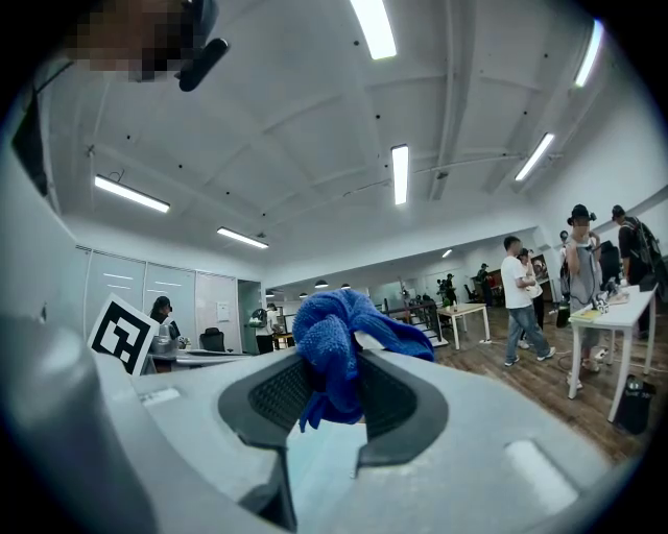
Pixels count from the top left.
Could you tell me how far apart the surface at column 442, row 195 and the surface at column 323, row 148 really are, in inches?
Approximately 121 inches
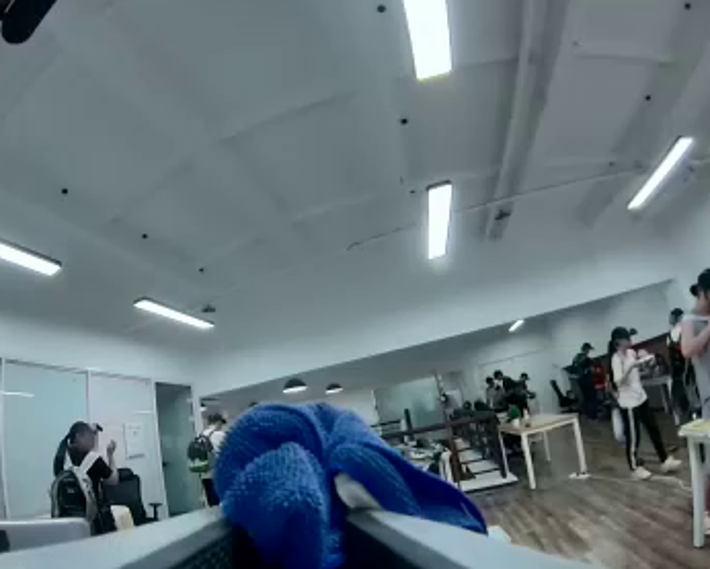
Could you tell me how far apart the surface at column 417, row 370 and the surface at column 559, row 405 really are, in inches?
Approximately 112 inches
